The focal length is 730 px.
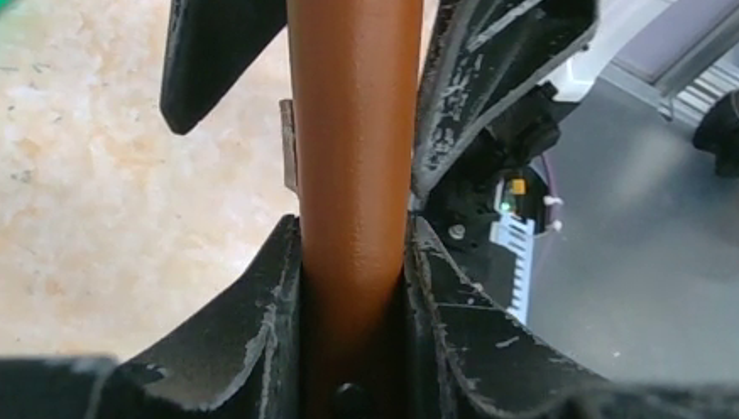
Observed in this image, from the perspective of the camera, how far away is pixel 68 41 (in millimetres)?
592

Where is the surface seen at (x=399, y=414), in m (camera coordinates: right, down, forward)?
(0.005, 0.033, 0.122)

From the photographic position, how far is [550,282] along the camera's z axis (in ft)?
2.24

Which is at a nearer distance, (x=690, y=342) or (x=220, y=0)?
(x=220, y=0)

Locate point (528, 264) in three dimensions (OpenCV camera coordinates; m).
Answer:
(0.145, 0.049, 0.681)

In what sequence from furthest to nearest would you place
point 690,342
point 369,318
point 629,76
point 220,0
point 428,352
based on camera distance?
point 629,76, point 690,342, point 220,0, point 369,318, point 428,352

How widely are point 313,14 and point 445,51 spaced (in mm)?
62

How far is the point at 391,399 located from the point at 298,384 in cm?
1.5

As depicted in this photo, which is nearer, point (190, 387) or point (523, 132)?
point (190, 387)

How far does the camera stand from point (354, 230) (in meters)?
0.11

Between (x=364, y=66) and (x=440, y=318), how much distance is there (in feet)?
0.12

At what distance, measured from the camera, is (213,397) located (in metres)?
0.06

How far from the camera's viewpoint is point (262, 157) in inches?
24.34

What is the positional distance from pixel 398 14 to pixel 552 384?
5.9 cm

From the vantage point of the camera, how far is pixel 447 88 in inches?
6.57

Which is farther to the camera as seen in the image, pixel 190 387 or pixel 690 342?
pixel 690 342

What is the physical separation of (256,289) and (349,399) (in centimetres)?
2.7

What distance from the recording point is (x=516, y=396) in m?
0.07

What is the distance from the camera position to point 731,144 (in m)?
0.86

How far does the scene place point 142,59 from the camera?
2.017 ft

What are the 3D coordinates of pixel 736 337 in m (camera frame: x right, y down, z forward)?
(0.368, 0.127, 0.751)

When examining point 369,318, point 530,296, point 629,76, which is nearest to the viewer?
point 369,318

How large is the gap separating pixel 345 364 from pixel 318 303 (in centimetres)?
1.1
